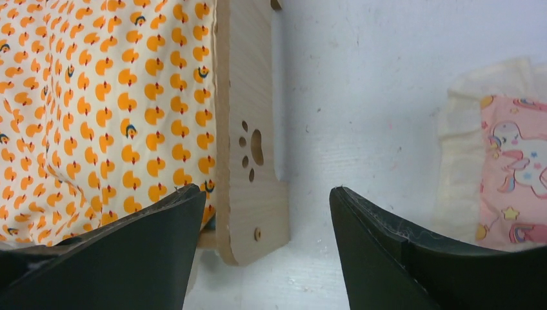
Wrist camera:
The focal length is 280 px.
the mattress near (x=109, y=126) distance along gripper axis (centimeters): 8.8
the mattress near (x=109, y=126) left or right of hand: left
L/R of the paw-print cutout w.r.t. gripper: left
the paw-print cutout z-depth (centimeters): 27.3
